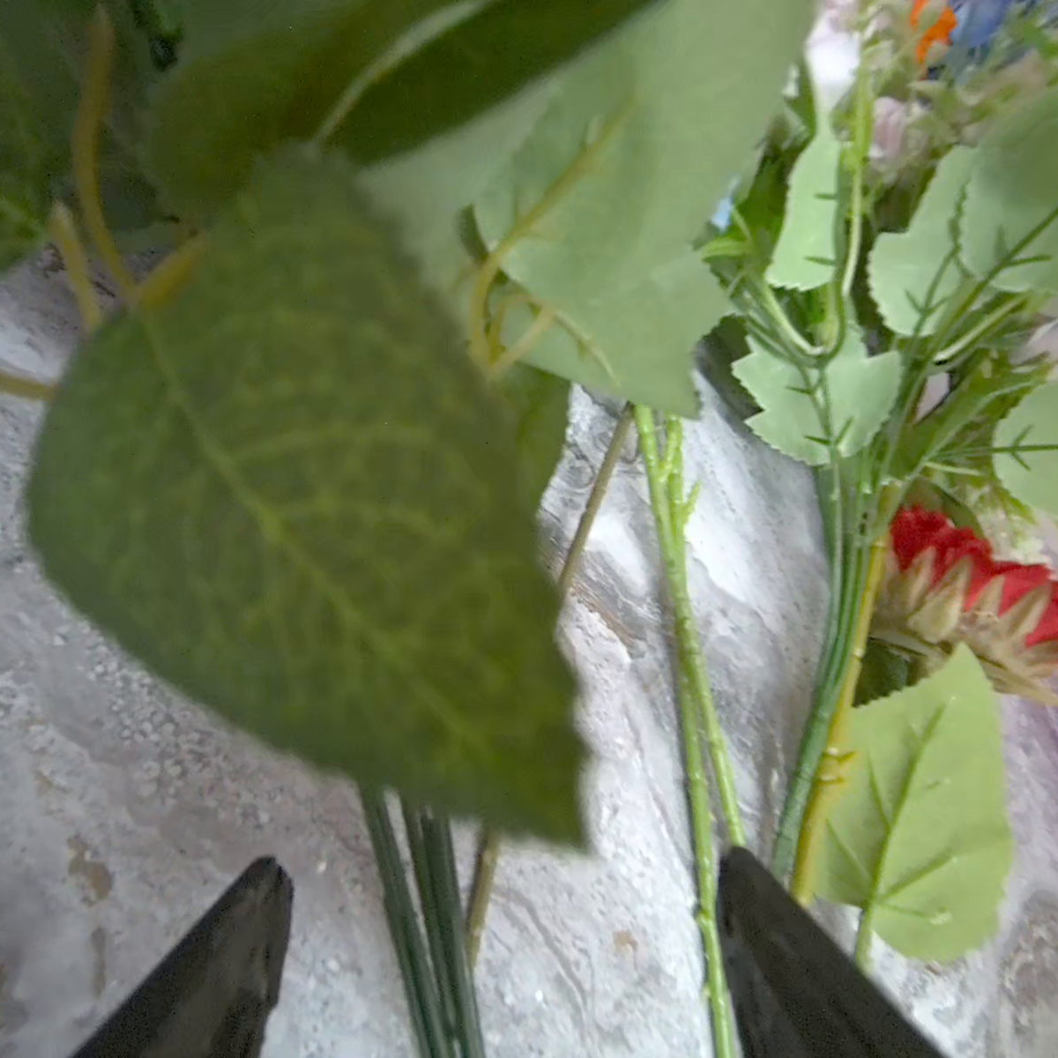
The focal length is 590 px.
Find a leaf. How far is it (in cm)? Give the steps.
Position in the image: (912, 857)
Edge pixels: (894, 947), (958, 646)
Size in pixels = sqrt((958 - 894)**2 + (947 - 646)**2) = 308 px
True size ~ 9.5 cm
Distance from the camera = focal length * true size / size in pixels = 590 * 9.5 / 308 = 18.2 cm
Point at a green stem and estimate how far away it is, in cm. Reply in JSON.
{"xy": [577, 545], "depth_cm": 18.4}
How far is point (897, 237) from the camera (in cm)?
16.7
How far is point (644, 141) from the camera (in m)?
0.08
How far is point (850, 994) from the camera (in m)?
0.06
